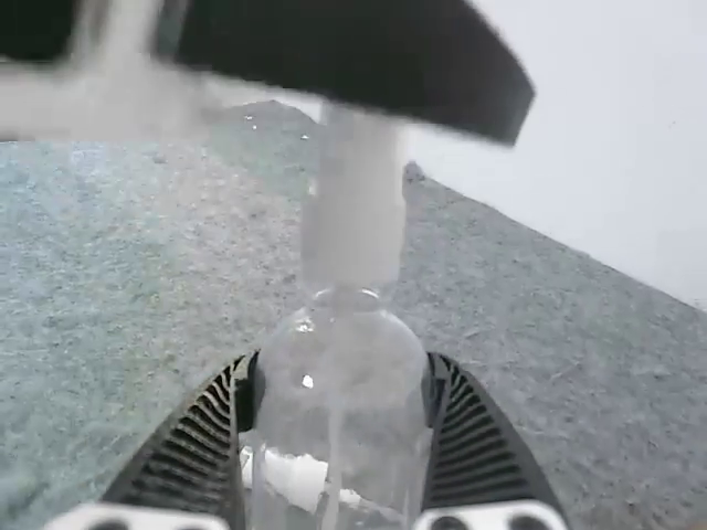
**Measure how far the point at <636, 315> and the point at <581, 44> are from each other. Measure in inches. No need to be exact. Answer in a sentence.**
The distance from the point at <636, 315> to the point at <581, 44> is 9 inches.

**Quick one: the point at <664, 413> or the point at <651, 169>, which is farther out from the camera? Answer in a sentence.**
As for the point at <651, 169> and the point at <664, 413>, the farther away is the point at <651, 169>.

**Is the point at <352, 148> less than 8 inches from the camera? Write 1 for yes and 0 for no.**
1

